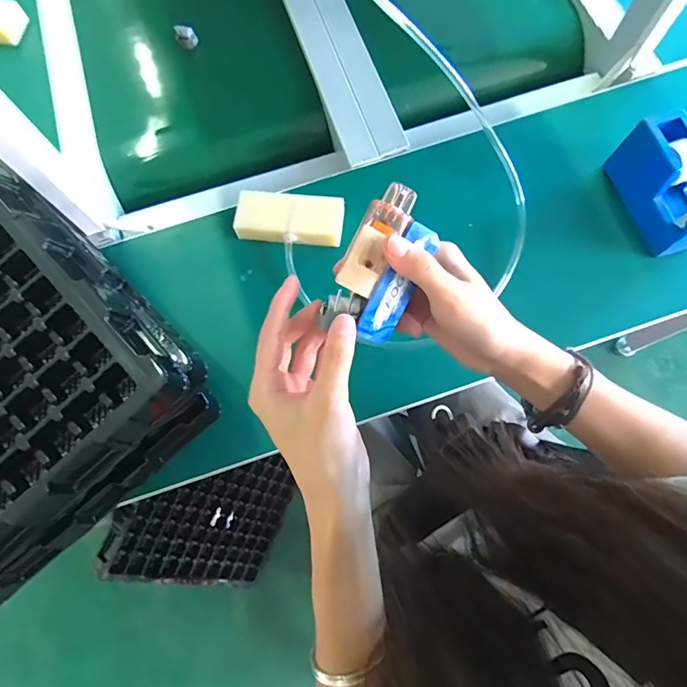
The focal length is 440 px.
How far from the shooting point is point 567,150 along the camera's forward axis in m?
0.532

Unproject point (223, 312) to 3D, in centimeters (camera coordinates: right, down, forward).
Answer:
(-13.7, -3.5, 50.1)

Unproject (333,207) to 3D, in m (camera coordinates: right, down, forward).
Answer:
(-0.011, -0.156, 0.504)

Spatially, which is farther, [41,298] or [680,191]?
[680,191]

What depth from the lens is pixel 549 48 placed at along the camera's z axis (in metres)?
0.666

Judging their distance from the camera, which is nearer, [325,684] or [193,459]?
[325,684]

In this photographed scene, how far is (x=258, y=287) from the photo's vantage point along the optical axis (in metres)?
0.516

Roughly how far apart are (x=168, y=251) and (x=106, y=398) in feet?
0.759

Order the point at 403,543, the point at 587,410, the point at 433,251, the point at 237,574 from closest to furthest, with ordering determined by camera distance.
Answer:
1. the point at 433,251
2. the point at 587,410
3. the point at 403,543
4. the point at 237,574

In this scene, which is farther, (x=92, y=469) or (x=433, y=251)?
(x=92, y=469)

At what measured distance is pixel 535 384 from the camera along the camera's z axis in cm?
30.7

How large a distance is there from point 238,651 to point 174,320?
0.958 metres

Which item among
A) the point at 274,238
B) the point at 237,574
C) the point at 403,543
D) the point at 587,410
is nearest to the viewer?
the point at 587,410

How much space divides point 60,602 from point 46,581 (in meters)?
0.064

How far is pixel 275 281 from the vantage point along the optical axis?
52.7 cm

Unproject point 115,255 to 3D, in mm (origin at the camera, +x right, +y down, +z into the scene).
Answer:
(-277, -107, 533)

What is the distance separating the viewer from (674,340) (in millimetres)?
1177

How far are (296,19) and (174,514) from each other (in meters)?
0.881

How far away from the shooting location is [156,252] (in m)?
0.536

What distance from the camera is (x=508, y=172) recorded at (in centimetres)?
51.2

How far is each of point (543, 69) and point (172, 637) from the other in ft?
4.555

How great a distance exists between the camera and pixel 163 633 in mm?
1049

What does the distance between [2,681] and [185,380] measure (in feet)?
3.934
